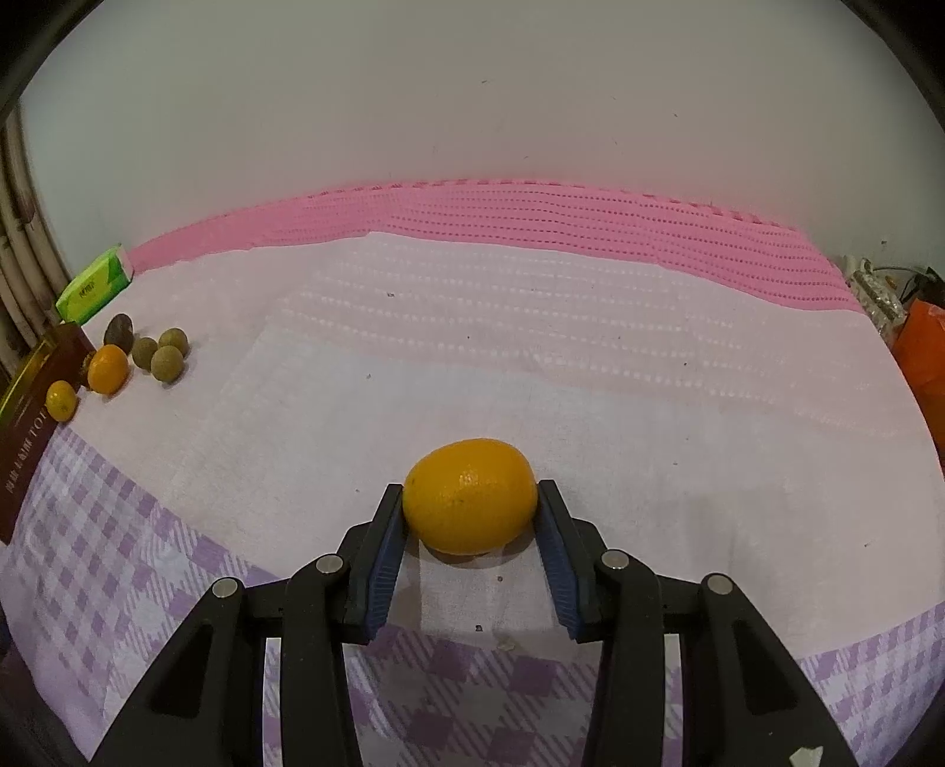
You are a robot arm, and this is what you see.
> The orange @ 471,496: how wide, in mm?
41 millimetres
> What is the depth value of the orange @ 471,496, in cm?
9.8 centimetres
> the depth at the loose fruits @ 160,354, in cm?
16.7 centimetres
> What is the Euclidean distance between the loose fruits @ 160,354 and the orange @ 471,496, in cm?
21.4 centimetres
